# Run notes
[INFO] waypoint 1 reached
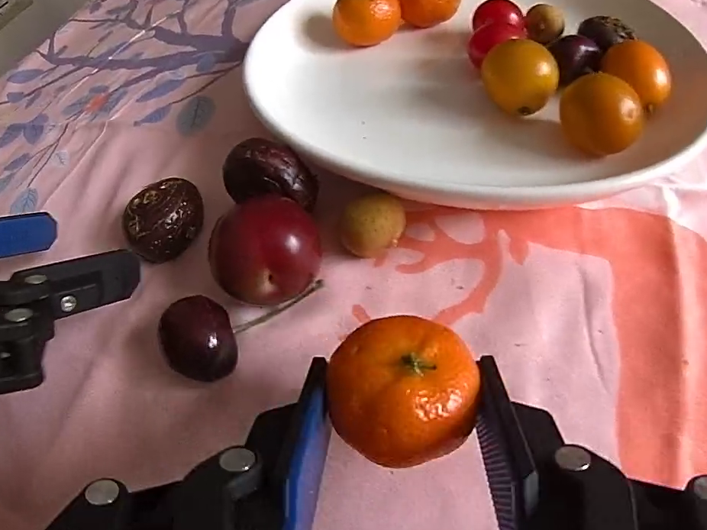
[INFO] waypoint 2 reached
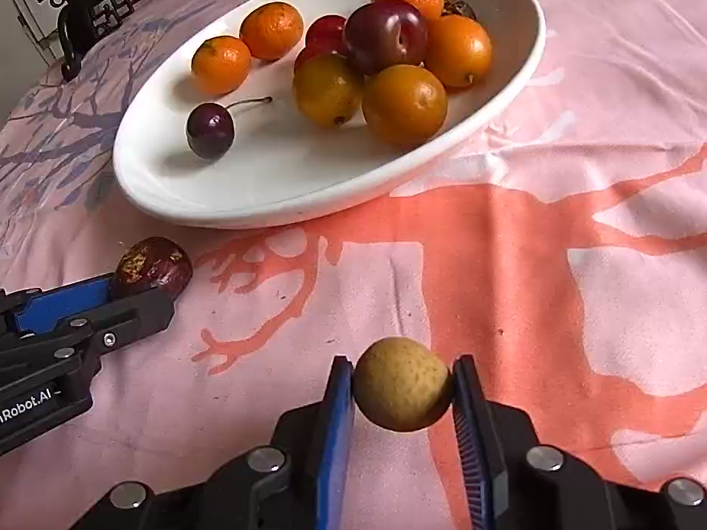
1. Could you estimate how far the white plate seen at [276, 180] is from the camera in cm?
21.7
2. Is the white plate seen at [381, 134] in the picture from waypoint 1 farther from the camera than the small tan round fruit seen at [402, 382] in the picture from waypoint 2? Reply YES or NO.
YES
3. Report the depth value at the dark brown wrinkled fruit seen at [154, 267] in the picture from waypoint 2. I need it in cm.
18.2
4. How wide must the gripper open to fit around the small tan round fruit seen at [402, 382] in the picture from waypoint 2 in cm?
2.5
